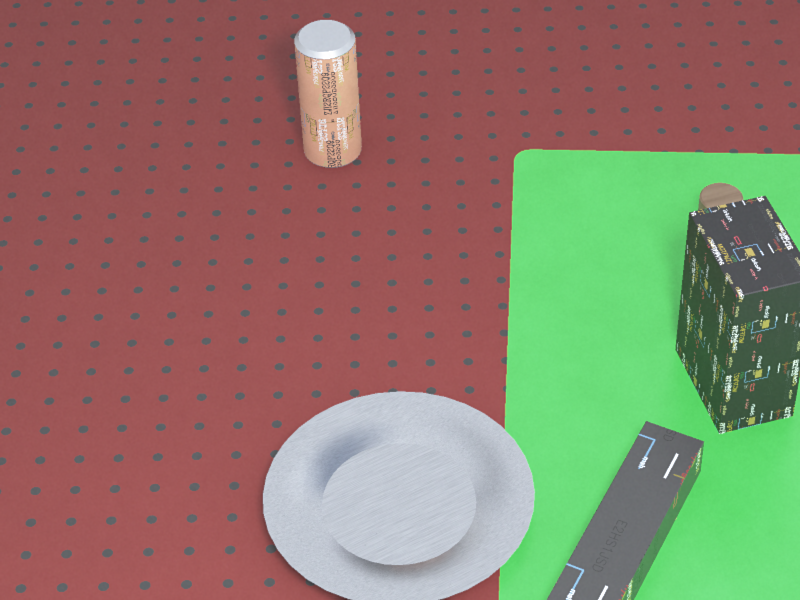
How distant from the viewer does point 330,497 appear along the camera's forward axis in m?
1.54

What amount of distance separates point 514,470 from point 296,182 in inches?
15.56

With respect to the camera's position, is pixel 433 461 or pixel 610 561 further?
pixel 433 461

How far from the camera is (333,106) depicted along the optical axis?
5.761 ft

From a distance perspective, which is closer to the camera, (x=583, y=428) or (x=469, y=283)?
(x=583, y=428)

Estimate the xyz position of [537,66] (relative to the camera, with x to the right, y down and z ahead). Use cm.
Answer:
(13.1, -22.3, 190.5)

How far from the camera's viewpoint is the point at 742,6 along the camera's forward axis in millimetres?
1959

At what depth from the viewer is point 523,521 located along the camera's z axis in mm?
1506

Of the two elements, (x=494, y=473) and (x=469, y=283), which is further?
(x=469, y=283)

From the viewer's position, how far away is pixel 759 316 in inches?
58.66

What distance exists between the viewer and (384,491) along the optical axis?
1.54 m

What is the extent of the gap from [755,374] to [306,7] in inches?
26.42

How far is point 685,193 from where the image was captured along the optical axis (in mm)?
1774

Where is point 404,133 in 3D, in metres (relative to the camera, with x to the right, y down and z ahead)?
(0.004, -0.154, 1.843)

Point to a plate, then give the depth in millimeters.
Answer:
(398, 497), 1540 millimeters

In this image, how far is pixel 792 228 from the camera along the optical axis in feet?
5.71

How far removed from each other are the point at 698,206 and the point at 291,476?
17.97 inches

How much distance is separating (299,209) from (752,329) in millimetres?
461
